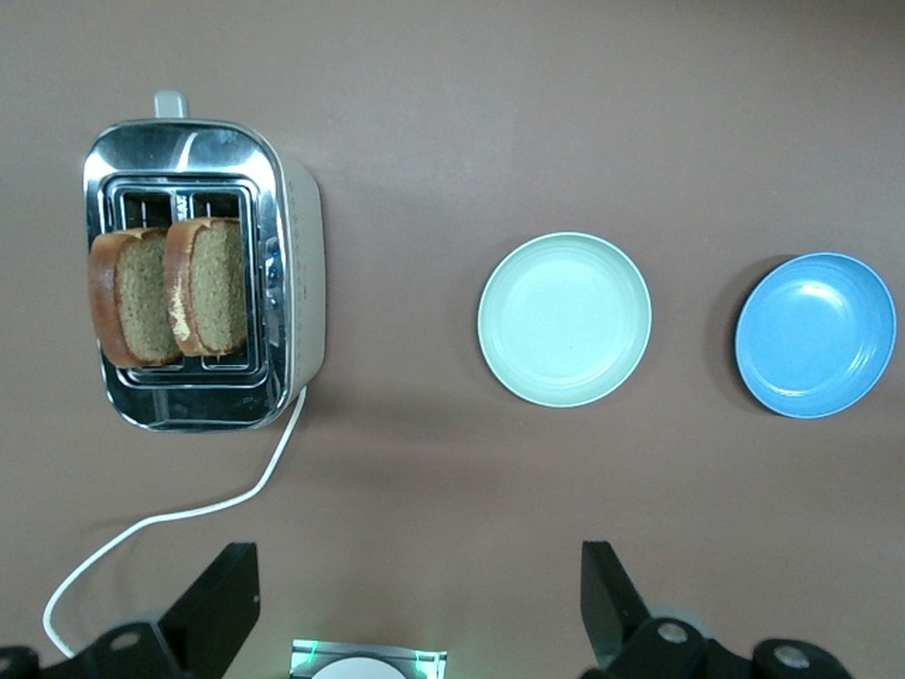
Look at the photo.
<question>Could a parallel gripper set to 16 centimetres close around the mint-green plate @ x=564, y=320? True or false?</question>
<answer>False</answer>
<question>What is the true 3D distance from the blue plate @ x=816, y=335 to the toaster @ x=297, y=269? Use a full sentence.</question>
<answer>As the crow flies, the blue plate @ x=816, y=335 to the toaster is 60.2 centimetres.</answer>
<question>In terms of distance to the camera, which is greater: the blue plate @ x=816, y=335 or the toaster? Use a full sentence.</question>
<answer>Ranking the blue plate @ x=816, y=335 and the toaster by depth, the farther comes out as the blue plate.</answer>
